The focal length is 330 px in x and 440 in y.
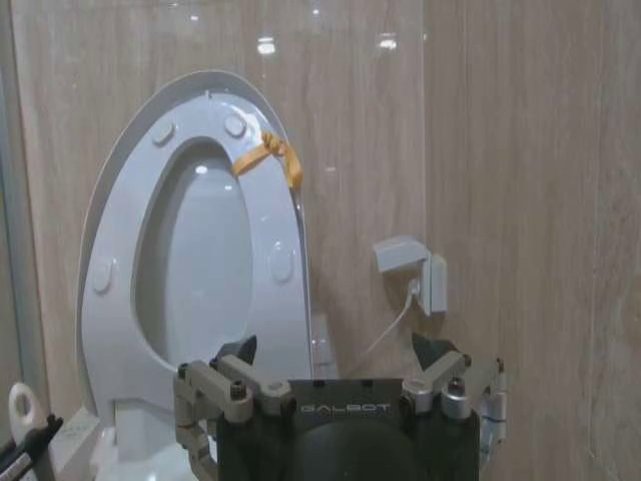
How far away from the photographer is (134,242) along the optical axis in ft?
1.674

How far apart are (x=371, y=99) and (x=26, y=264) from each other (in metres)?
0.924

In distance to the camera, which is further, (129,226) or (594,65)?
(129,226)

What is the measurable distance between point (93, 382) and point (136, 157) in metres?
0.278

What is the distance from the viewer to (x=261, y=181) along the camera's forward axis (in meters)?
0.513

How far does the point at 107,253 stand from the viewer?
506 millimetres

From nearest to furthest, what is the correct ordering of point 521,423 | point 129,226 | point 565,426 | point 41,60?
point 565,426 → point 521,423 → point 129,226 → point 41,60

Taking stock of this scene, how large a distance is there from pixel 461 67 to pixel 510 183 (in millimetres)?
233

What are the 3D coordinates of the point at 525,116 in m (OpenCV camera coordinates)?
(0.248, -0.120, 0.396)

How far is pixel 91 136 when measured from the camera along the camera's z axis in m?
0.808

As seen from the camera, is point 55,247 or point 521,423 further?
point 55,247

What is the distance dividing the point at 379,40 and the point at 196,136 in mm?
487

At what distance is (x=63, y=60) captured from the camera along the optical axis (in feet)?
2.624

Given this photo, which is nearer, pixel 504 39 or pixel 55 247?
pixel 504 39

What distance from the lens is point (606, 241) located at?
28.3 centimetres

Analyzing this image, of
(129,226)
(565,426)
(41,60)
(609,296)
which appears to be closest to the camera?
(609,296)

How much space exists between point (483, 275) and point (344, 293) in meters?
0.372

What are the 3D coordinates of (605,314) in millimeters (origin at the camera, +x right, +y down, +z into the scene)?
(249, 45, 284)

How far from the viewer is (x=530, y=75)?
0.386m

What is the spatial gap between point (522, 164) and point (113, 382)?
63.0 cm

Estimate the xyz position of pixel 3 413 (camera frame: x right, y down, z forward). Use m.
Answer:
(-0.777, 0.303, 0.785)

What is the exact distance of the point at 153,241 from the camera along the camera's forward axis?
1.761ft

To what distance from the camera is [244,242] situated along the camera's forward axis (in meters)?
0.552
